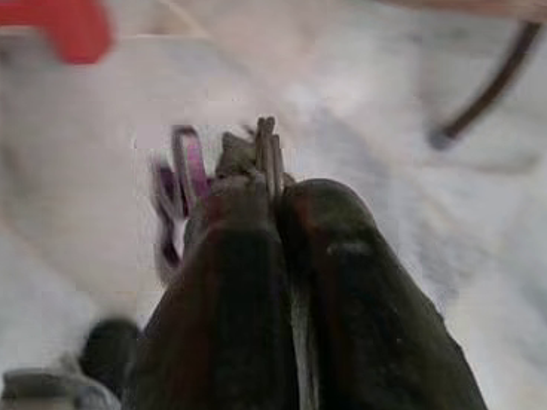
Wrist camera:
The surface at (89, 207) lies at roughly 25.4 inches from the camera.
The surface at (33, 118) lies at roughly 25.3 inches from the camera.
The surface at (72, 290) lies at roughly 25.0 inches from the camera.
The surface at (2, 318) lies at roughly 24.3 inches from the camera.
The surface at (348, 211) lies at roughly 3.2 inches from the camera.
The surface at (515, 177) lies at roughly 30.2 inches from the camera.
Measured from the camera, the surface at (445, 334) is 2.6 inches away.
